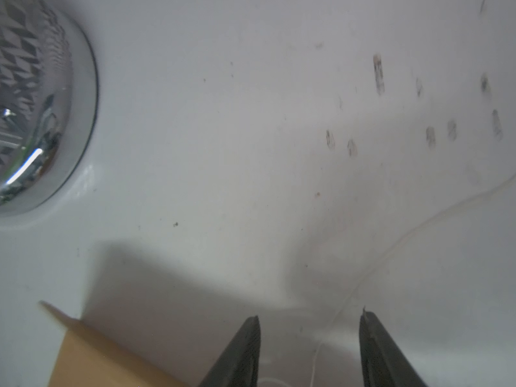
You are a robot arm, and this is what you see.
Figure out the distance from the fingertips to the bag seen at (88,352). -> 0.139 meters
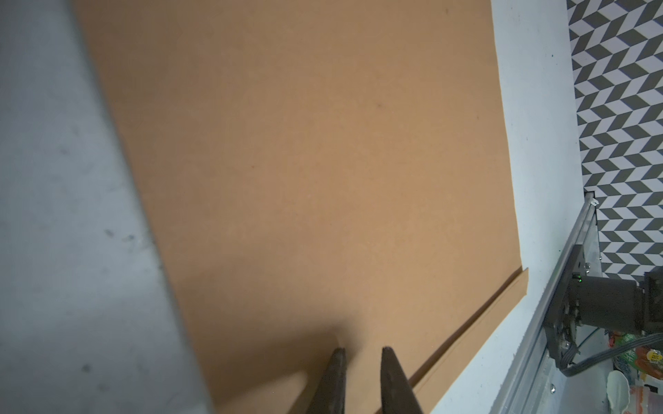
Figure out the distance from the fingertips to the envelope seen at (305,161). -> 0.073 meters
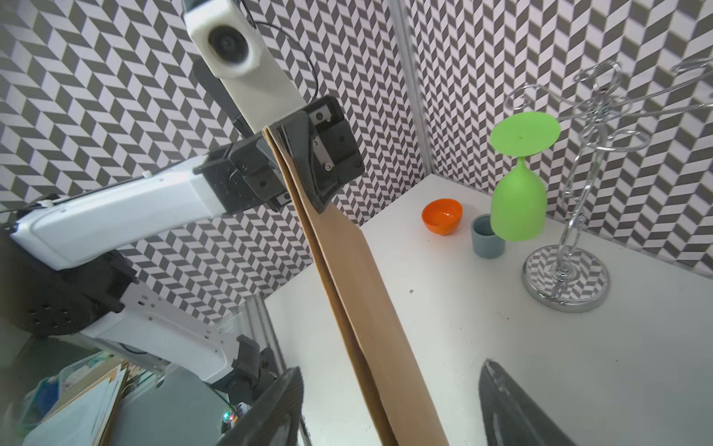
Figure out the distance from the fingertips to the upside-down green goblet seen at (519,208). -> 0.363 meters
